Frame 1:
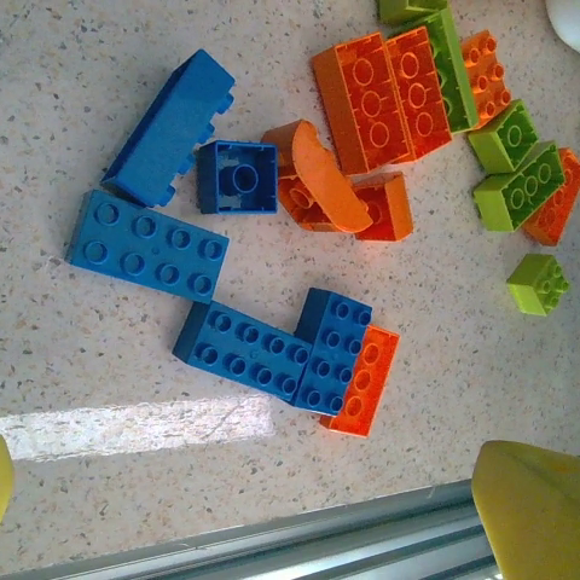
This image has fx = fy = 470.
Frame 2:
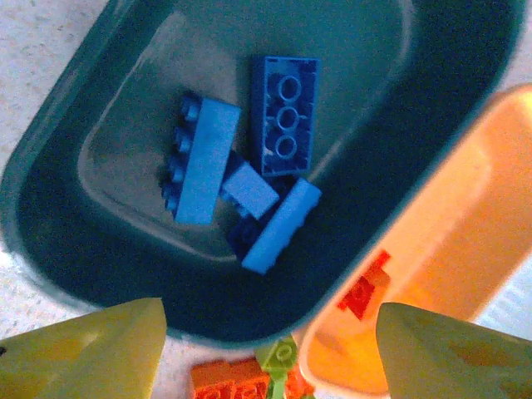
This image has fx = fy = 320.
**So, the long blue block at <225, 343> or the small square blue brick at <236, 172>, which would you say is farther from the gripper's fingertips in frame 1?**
The small square blue brick.

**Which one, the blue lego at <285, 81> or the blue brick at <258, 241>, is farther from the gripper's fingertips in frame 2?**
The blue lego.

